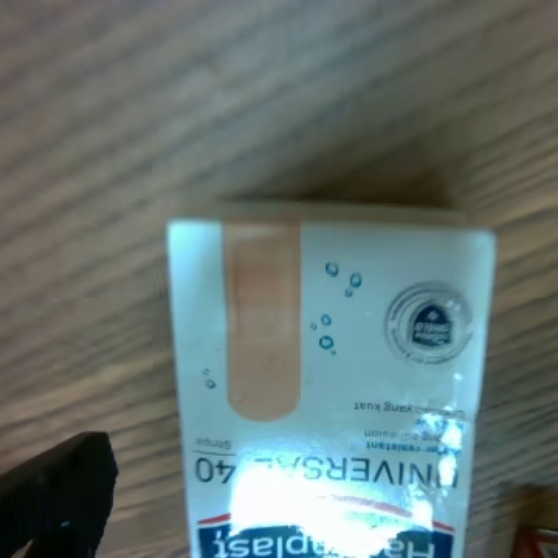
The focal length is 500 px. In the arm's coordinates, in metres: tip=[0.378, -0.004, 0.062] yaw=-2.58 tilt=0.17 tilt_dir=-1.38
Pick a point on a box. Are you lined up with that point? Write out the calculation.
Box: at (330, 299)
Going straight down, the gripper lands at: (337, 374)
Error right in the image ≈ -0.002 m
Error up in the image ≈ 0.020 m
Image right, in the arm's axes = (cos(yaw), sin(yaw)) = (cos(-2.58), sin(-2.58)) = (-0.846, -0.533)
Image up, in the arm's axes = (-sin(yaw), cos(yaw)) = (0.533, -0.846)
Move = error right · image right + error up · image up = -0.002 · (-0.846, -0.533) + 0.020 · (0.533, -0.846) = (0.012, -0.016) m
Goal = tip + move = (0.378, -0.004) + (0.012, -0.016) = (0.390, -0.020) m
Length of the move = √(0.012² + (-0.016)²) = 0.02000 m
Lined up (within 0.02 m)? 0.02000 ≥ 0.02, so no
